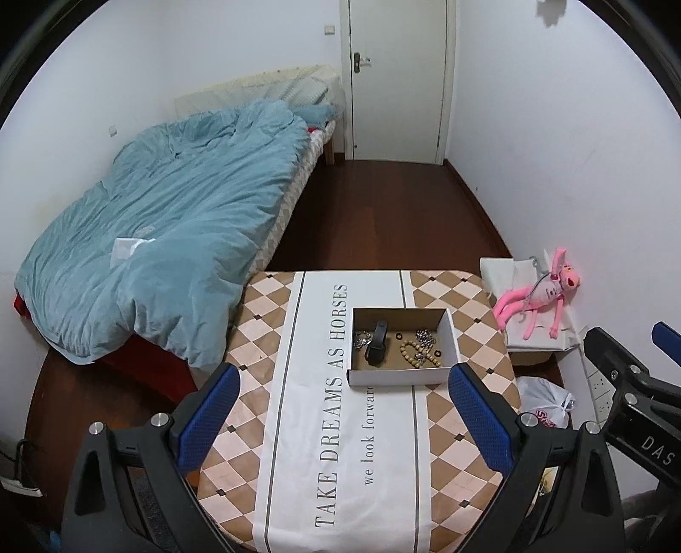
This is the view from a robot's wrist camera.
The actual distance between the point at (502, 433) and the point at (534, 158) is close to 131.4 centimetres.
The camera is separated from the point at (534, 158) by 84.3 centimetres.
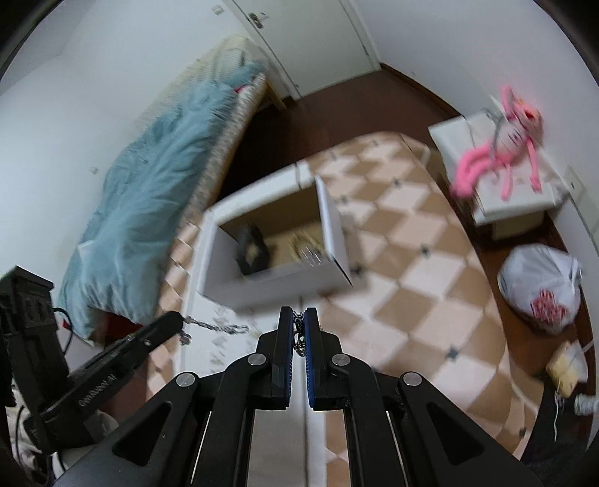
The actual distance between the point at (395, 150) and the point at (387, 302) is close to 26.0 centimetres.
The camera is separated from the point at (258, 191) by 46.1 centimetres.
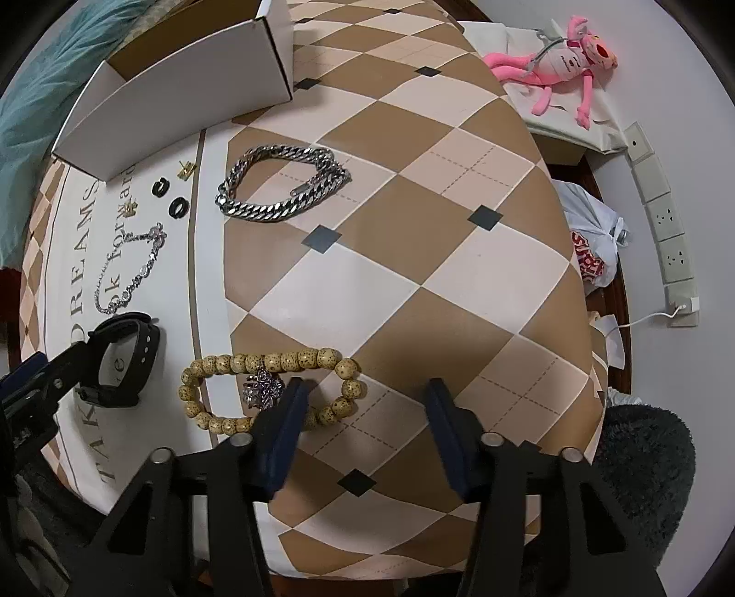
The actual distance between the point at (239, 91) and the point at (334, 222) is close to 10.9 centimetres.
The camera is separated from the point at (239, 91) by 11.9 centimetres.
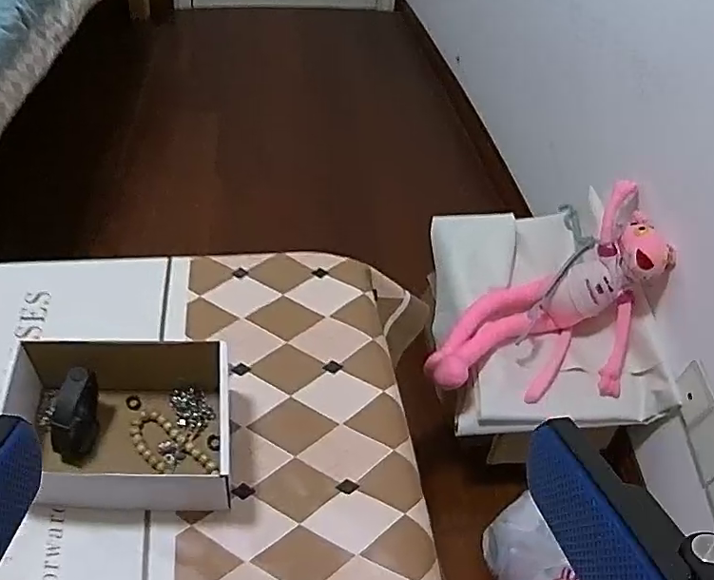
The actual distance between the point at (34, 127) and the point at (482, 192) is close to 129.4 centimetres.
The camera is separated from the point at (34, 127) by 149.1 centimetres.
